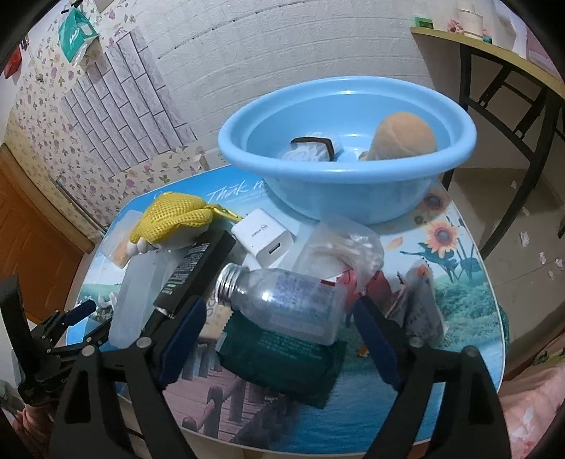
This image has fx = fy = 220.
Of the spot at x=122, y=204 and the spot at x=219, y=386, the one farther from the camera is the spot at x=122, y=204.
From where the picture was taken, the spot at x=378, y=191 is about 134mm away.
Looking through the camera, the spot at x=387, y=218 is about 172mm away.
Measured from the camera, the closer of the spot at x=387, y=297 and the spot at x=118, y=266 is the spot at x=387, y=297.
